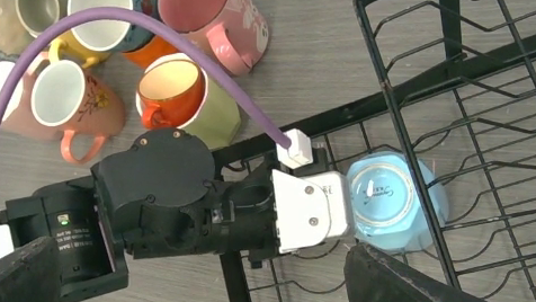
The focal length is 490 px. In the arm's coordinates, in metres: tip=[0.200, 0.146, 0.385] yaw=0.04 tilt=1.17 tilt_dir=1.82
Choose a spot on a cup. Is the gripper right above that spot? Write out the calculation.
Cup: at (205, 5)
Going straight down, the gripper lands at: (375, 296)
Error right in the picture ≈ -0.123 m
Error up in the picture ≈ 0.283 m
Picture right, in the arm's axes = (cos(yaw), sin(yaw)) = (cos(0.04), sin(0.04)) = (0.999, 0.040)
Picture up, in the arm's axes = (-sin(yaw), cos(yaw)) = (-0.040, 0.999)
Move = error right · picture right + error up · picture up = -0.123 · (0.999, 0.040) + 0.283 · (-0.040, 0.999) = (-0.134, 0.278) m
Goal = tip + move = (0.200, 0.146) + (-0.134, 0.278) = (0.066, 0.424) m
Distance to move = √((-0.134)² + 0.278²) = 0.309 m
Lined up (within 0.02 m)? 0.309 ≥ 0.02, so no
